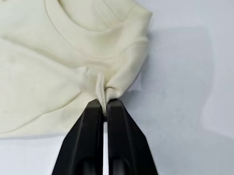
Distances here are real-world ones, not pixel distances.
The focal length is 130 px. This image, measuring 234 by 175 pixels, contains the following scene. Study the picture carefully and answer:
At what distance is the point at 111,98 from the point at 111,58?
0.127ft

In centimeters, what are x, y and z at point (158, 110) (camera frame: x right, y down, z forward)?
(3.4, 1.9, 10.3)

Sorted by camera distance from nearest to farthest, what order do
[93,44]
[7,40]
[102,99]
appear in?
[102,99], [93,44], [7,40]

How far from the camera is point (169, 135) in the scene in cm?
9.8

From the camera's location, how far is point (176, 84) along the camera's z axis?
10.5 centimetres

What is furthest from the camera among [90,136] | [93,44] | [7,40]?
[7,40]

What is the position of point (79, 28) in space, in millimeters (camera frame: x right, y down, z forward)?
(-36, -57, 128)

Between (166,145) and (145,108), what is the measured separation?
0.032m

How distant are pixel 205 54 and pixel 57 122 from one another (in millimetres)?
140

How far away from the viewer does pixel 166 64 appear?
0.111 metres

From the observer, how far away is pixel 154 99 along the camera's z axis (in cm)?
10.6

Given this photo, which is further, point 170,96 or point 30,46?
point 30,46

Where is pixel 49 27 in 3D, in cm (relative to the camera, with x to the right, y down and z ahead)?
(-7.6, -6.7, 14.9)

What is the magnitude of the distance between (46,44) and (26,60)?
0.098ft

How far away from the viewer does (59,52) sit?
13.4cm

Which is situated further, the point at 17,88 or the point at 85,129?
the point at 17,88

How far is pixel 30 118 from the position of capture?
0.134 metres

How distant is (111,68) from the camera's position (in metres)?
0.099

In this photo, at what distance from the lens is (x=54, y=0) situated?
14.8 cm

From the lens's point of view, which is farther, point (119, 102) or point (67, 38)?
point (67, 38)

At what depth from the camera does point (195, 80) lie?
0.103m

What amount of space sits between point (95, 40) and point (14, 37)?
11.8 cm

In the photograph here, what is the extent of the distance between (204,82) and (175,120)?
3.7 centimetres
